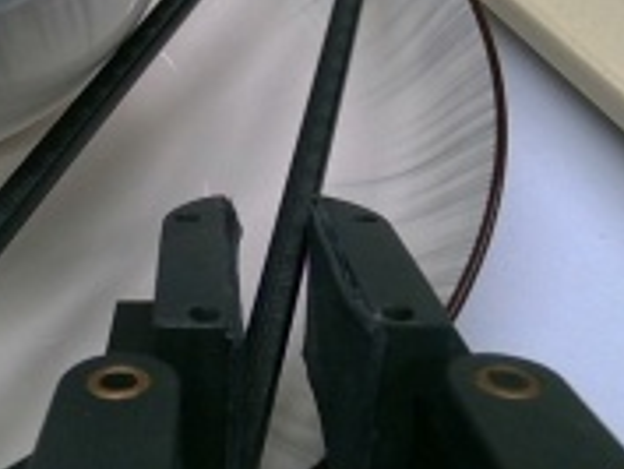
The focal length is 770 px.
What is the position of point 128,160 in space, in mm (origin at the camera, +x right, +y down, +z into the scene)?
(-37, -15, 151)

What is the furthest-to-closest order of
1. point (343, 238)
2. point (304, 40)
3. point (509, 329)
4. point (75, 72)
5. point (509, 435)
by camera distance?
point (304, 40), point (509, 329), point (75, 72), point (343, 238), point (509, 435)

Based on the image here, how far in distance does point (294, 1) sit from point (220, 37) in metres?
0.018

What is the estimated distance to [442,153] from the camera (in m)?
0.136

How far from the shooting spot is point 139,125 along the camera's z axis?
0.155 meters

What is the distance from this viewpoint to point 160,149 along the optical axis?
153 millimetres

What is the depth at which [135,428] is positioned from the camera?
6.3 cm

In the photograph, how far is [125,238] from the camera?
142 mm

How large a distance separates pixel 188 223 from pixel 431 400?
3.9 cm

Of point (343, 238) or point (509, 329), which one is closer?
point (343, 238)

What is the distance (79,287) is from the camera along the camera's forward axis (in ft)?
0.448

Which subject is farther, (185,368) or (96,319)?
(96,319)

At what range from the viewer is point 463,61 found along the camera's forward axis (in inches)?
5.48

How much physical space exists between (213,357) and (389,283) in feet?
0.068

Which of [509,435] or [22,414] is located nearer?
[509,435]

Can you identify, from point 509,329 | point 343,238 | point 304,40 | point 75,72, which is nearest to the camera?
point 343,238

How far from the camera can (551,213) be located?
155 millimetres

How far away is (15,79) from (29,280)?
0.044 m

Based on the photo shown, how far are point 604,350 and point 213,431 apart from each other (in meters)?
0.087

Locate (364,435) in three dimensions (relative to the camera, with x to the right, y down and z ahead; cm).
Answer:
(0.5, 2.0, 8.0)

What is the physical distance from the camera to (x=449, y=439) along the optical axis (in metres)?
0.071

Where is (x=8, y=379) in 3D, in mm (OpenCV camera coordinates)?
(-53, 25, 127)

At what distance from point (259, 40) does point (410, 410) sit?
0.109 meters
